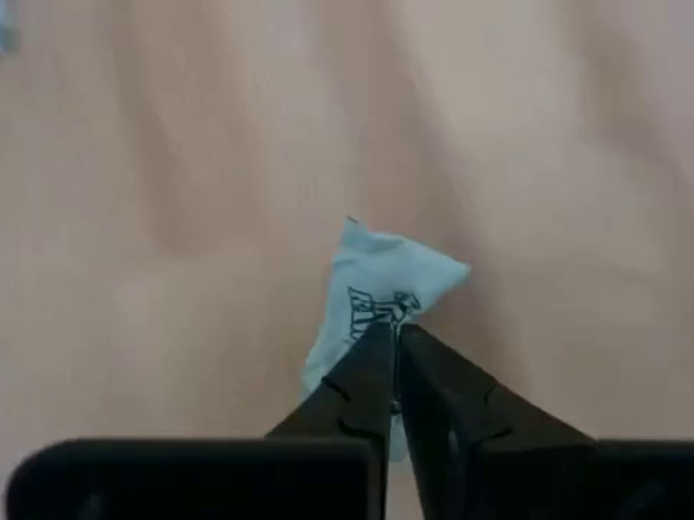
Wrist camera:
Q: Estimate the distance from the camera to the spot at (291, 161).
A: Depth: 12.3 cm.
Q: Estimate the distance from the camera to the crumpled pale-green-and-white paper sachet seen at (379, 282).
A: Depth: 11.2 cm.
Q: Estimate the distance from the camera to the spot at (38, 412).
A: Depth: 12.5 cm.
